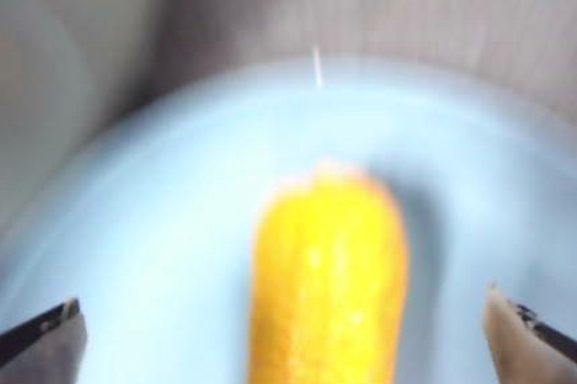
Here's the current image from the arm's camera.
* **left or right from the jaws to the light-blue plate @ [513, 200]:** Right.
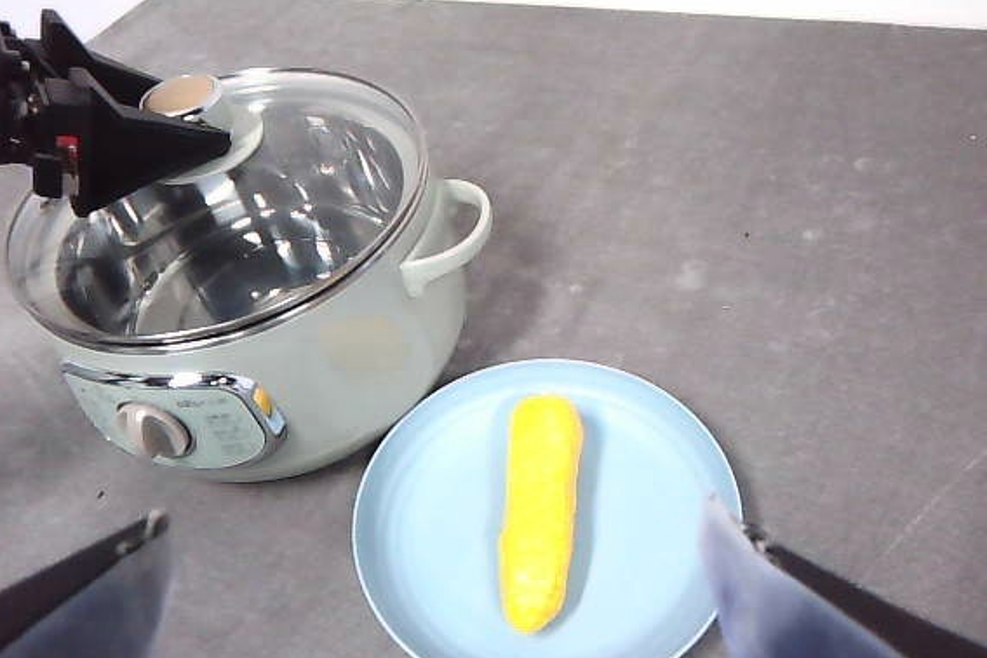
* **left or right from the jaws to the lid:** Left.
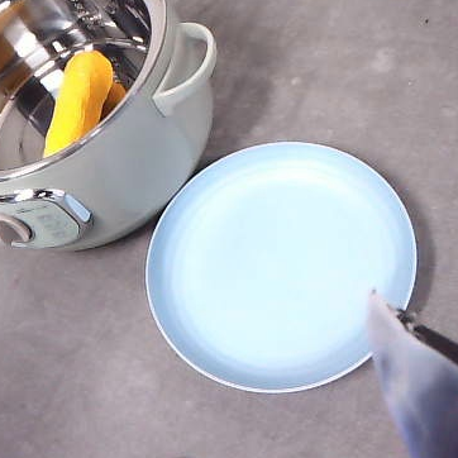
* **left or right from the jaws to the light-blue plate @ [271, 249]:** Right.
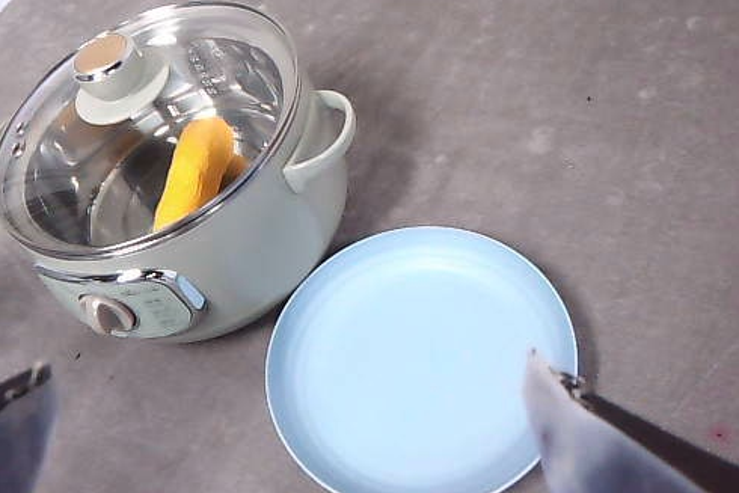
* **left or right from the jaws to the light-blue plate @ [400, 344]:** Right.
